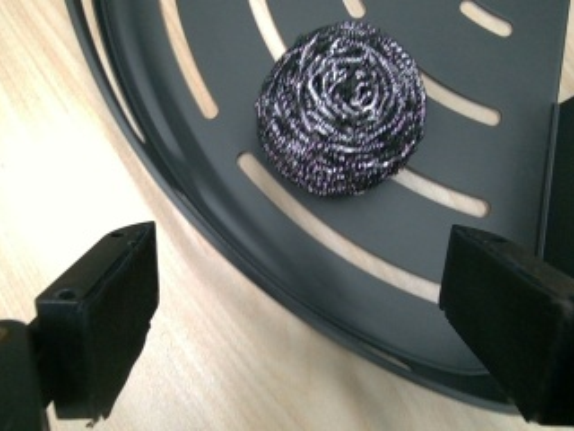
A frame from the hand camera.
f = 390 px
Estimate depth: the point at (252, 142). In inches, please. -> About 6.8 inches.
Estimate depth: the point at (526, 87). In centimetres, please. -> About 17.7 centimetres.
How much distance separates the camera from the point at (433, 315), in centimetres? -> About 16.8 centimetres.
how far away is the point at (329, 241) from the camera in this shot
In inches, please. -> 6.7 inches or so.
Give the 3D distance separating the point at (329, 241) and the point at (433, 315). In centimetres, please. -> ~5.3 centimetres
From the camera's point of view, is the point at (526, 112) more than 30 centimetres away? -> Nope.
